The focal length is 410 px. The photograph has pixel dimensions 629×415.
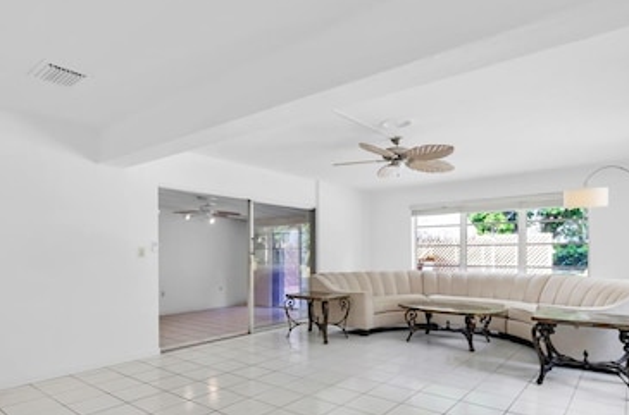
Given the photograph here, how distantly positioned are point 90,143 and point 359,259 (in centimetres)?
556

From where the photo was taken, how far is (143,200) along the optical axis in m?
4.72

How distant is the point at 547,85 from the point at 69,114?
4.18 m

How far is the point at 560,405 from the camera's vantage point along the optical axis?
10.2 ft

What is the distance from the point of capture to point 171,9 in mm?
2335

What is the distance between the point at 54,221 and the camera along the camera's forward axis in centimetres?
393

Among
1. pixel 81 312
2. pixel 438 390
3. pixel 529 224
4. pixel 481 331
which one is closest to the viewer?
pixel 438 390

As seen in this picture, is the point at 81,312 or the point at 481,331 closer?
the point at 81,312

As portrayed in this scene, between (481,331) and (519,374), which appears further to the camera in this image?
(481,331)

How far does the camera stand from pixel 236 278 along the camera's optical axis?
9466mm

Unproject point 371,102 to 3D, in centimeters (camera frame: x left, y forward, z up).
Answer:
(-49, 376, 90)

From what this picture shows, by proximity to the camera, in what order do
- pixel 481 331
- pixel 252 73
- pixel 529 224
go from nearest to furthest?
pixel 252 73 < pixel 481 331 < pixel 529 224

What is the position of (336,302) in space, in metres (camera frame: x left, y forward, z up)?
(-0.34, 6.20, -1.52)

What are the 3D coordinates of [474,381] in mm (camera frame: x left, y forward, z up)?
(-1496, 3668, -1652)

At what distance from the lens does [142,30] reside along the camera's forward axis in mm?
2529

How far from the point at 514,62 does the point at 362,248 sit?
5.83 meters

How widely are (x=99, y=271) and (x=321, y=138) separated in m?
2.87

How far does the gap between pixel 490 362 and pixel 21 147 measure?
5225mm

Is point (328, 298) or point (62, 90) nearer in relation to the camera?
point (62, 90)

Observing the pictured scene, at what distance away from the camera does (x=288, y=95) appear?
262 cm

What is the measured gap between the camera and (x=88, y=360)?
400 centimetres

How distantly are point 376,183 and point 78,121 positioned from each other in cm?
512

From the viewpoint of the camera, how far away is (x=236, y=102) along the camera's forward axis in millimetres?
2938
